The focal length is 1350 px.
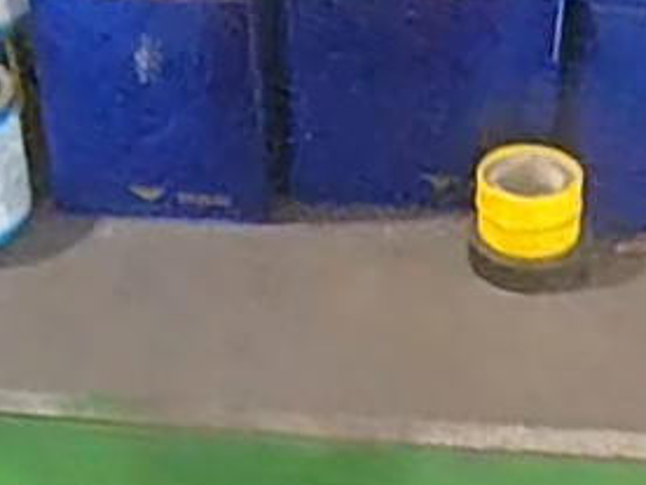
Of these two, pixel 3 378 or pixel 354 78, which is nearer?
pixel 3 378

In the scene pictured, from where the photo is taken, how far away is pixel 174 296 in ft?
2.389

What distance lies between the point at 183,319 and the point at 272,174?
12.3 cm

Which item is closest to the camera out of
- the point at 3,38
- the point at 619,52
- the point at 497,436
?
the point at 497,436

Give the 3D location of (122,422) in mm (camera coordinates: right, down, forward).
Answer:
(-101, 91, 685)

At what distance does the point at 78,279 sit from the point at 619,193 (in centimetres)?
30.5

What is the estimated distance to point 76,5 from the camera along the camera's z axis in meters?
0.741

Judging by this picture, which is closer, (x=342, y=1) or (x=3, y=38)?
(x=342, y=1)

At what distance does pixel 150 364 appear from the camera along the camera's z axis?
698 millimetres

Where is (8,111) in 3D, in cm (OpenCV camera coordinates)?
(-17.9, -7.5, 76.9)

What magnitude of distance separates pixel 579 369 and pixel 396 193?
0.177 m

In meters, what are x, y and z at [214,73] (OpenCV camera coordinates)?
(-0.062, -0.095, 0.762)

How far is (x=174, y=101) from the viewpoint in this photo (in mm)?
765

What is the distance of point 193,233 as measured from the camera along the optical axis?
2.528ft

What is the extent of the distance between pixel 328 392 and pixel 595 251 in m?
0.178

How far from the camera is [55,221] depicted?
0.801 metres

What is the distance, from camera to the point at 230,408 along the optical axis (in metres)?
0.684

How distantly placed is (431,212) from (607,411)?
175 millimetres

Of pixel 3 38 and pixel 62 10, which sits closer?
pixel 62 10

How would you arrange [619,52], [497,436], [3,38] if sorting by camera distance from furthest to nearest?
[3,38], [619,52], [497,436]

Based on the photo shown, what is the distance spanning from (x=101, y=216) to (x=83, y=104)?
0.070 metres

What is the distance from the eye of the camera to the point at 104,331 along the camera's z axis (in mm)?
717

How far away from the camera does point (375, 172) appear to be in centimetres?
80.2
